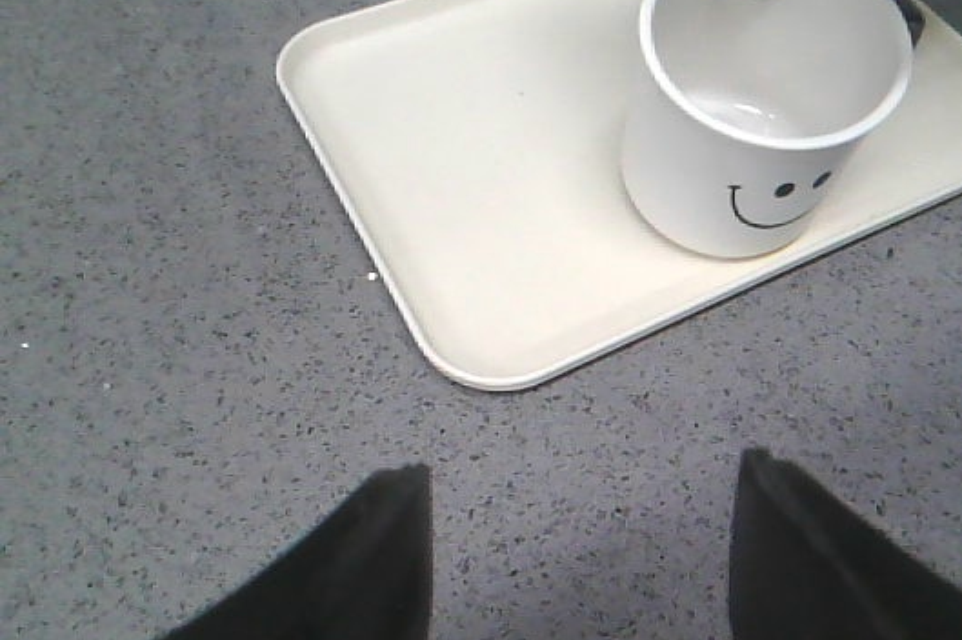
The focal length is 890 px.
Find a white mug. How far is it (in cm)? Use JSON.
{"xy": [766, 82], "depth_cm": 37.7}
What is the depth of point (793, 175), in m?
0.311
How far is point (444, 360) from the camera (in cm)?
32.0
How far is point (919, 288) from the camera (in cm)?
36.4
